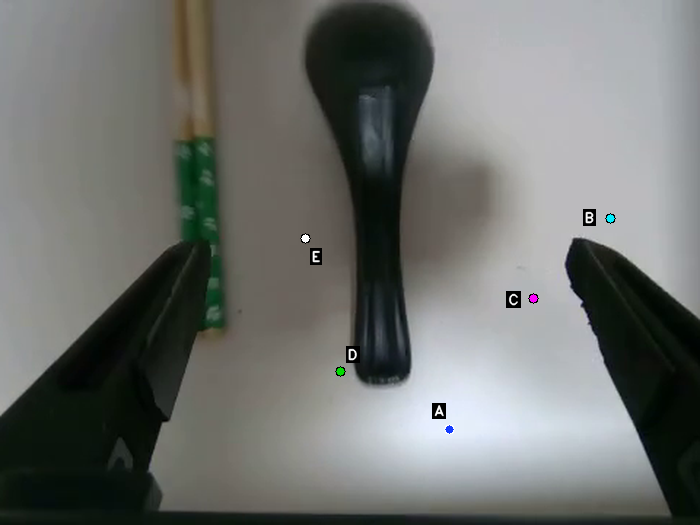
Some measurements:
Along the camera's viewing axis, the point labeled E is 7.8 inches out.
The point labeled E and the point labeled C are 3.8 inches apart.
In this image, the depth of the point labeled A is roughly 8.0 inches.
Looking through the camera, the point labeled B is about 7.6 inches away.
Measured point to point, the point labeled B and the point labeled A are 4.4 inches apart.
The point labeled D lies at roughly 8.3 inches from the camera.
